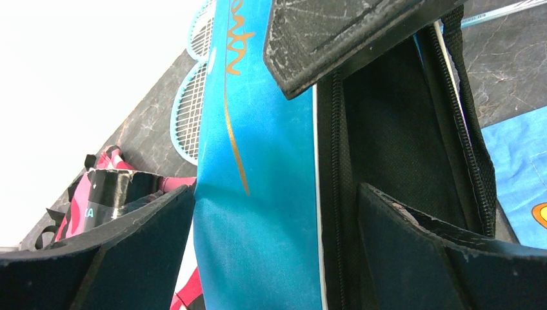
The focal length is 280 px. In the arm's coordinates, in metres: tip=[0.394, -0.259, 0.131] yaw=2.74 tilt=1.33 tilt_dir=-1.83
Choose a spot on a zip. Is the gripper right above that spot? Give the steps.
Zip: at (340, 280)
Where the gripper would land: (341, 223)
Error right in the picture ≈ 0.037 m
Error up in the picture ≈ -0.044 m
Picture right, in the arm's axes = (cos(yaw), sin(yaw)) = (cos(2.74), sin(2.74)) = (-0.920, 0.391)
Picture up, in the arm's axes = (-sin(yaw), cos(yaw)) = (-0.391, -0.920)
Move = error right * picture right + error up * picture up = 0.037 * (-0.920, 0.391) + (-0.044) * (-0.391, -0.920) = (-0.017, 0.055) m
Target = tip + move = (0.394, -0.259) + (-0.017, 0.055) = (0.377, -0.204) m
Distance to move = sqrt((-0.017)^2 + 0.055^2) = 0.058 m
Lined up (within 0.02 m)? 0.058 >= 0.02, so no
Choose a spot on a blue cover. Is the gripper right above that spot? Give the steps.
Blue cover: at (515, 138)
Where the gripper would land: (341, 223)
Error right in the picture ≈ 0.134 m
Error up in the picture ≈ 0.046 m
Picture right, in the arm's axes = (cos(yaw), sin(yaw)) = (cos(2.74), sin(2.74)) = (-0.920, 0.391)
Picture up, in the arm's axes = (-sin(yaw), cos(yaw)) = (-0.391, -0.920)
Move = error right * picture right + error up * picture up = 0.134 * (-0.920, 0.391) + 0.046 * (-0.391, -0.920) = (-0.141, 0.010) m
Target = tip + move = (0.394, -0.259) + (-0.141, 0.010) = (0.253, -0.249) m
Distance to move = sqrt((-0.141)^2 + 0.010^2) = 0.141 m
Lined up (within 0.02 m)? 0.141 >= 0.02, so no
